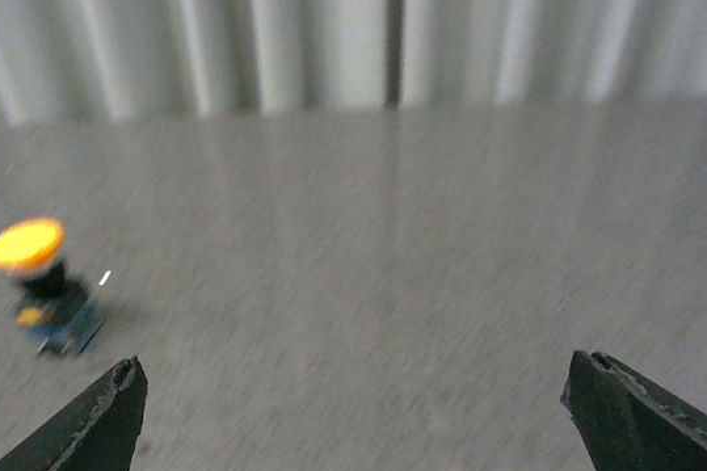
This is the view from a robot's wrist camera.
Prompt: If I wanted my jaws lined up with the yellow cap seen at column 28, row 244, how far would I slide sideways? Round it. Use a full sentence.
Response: To line the gripper up with the yellow cap seen at column 28, row 244, it needs to move 0.16 m to the left.

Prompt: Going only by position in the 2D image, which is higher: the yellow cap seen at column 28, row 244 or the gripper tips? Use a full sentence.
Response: The yellow cap seen at column 28, row 244 is higher in the 2D image.

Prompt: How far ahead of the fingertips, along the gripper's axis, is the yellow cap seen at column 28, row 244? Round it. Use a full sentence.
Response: The gripper's remaining advance to be level with the yellow cap seen at column 28, row 244 is 0.18 m.

